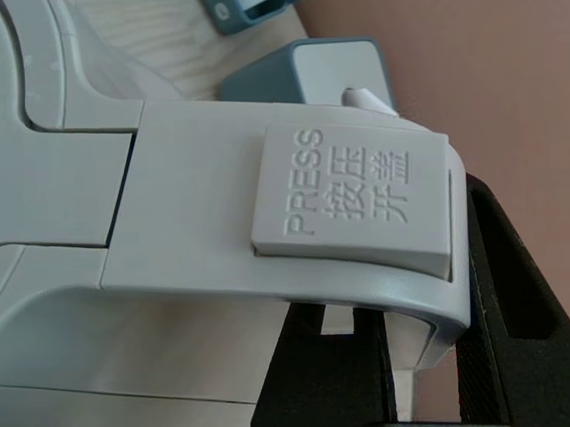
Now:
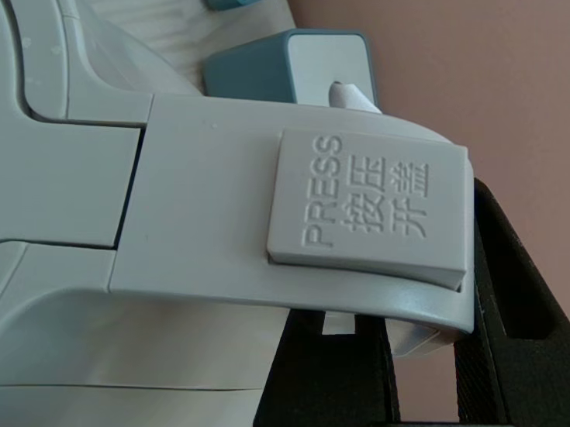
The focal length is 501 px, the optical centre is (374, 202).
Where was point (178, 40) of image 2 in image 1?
[193, 66]
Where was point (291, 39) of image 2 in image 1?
[297, 49]
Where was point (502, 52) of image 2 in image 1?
[517, 40]
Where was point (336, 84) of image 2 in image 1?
[349, 90]
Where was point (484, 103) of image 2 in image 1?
[506, 95]
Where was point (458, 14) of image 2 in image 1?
[468, 8]
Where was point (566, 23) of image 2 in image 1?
out of view
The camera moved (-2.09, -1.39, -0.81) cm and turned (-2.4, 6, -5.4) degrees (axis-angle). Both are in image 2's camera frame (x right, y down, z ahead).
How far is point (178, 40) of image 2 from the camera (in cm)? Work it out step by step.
Same point in image 1: (193, 66)
Lens distortion: small
With the camera's turn undone = (193, 66) rotated by (2.4, -6, 5.4) degrees = (144, 17)
Parallax in x = 144 - 178 = -34 px
Pixels from centre = 144 - 374 = -230 px
Depth = (focal length × move right - pixels from centre × move ahead) / parallax = (501 × (-2.09) - (-230) × (-0.81)) / (-34) = (-1047.09 - 186.3) / (-34) = -1233.39 / (-34) = 36.3 cm
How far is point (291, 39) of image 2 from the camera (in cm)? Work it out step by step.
Same point in image 1: (297, 49)
Lens distortion: small
With the camera's turn undone = (297, 49) rotated by (2.4, -6, 5.4) degrees = (257, 13)
Parallax in x = 257 - 291 = -34 px
Pixels from centre = 257 - 374 = -117 px
Depth = (focal length × move right - pixels from centre × move ahead) / parallax = (501 × (-2.09) - (-117) × (-0.81)) / (-34) = (-1047.09 - 94.77) / (-34) = -1141.86 / (-34) = 33.6 cm
